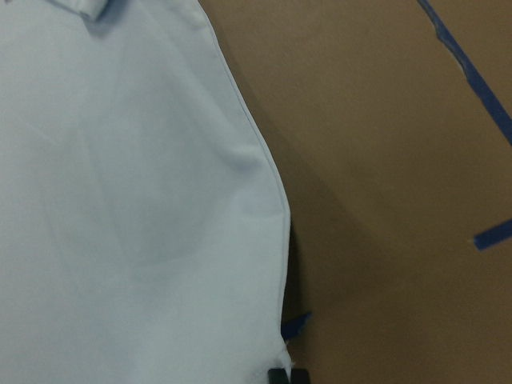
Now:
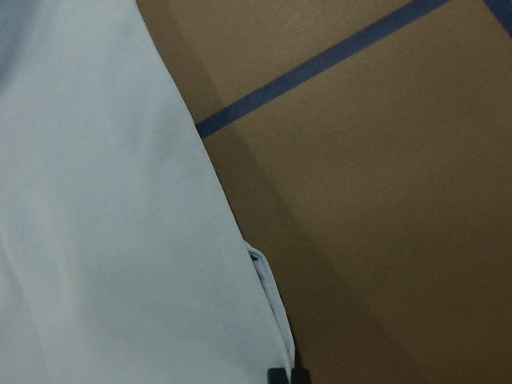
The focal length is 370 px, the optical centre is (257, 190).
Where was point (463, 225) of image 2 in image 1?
out of view
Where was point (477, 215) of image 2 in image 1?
out of view
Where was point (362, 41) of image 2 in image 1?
out of view
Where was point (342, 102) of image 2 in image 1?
out of view
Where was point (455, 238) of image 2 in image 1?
out of view
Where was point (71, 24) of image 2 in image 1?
out of view
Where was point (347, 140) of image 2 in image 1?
out of view
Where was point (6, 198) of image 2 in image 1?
out of view
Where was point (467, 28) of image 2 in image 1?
out of view
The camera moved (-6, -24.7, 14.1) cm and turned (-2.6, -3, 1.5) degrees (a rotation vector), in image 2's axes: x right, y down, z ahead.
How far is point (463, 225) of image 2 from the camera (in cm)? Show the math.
Match in image 1: out of view, so can't triangulate
Estimated depth ≈ 17.1 cm
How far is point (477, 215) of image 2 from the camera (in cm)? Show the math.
Match in image 1: out of view, so can't triangulate
Estimated depth ≈ 17.0 cm
